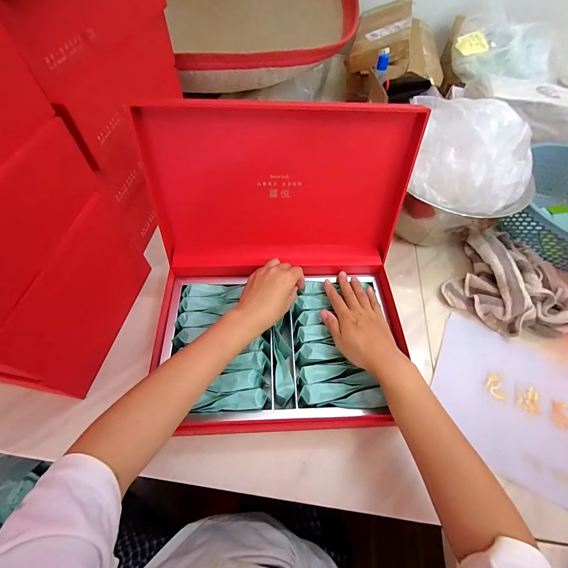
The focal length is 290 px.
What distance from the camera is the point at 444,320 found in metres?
0.525

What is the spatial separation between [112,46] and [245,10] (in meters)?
0.802

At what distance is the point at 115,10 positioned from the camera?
16.06 inches

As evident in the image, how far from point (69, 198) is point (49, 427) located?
1.027ft

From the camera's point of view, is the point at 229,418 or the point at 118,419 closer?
the point at 118,419

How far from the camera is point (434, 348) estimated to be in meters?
0.496

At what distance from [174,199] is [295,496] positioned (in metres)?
0.449

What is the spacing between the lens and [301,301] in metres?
0.465

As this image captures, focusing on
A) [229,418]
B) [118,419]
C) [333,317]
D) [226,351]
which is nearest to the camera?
[118,419]

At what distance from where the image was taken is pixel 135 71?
0.467 metres

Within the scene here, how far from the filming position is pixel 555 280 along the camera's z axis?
20.62 inches

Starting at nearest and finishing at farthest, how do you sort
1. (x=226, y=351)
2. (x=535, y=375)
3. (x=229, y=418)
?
(x=226, y=351) < (x=229, y=418) < (x=535, y=375)

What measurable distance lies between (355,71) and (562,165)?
54.9 centimetres

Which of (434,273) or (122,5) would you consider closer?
(122,5)

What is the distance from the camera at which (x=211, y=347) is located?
33.9 cm

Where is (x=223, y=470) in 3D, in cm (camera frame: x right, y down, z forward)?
(-8.1, 24.8, 38.8)

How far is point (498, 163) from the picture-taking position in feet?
1.364

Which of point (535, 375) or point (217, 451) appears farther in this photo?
point (535, 375)

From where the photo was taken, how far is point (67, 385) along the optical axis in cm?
40.3

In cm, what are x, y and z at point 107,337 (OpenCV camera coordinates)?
(-28.1, 8.6, 46.4)

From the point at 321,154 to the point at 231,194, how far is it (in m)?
0.161

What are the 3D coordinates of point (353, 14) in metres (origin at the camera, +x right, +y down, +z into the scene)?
(0.203, -0.792, 0.856)

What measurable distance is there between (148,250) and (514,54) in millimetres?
1064
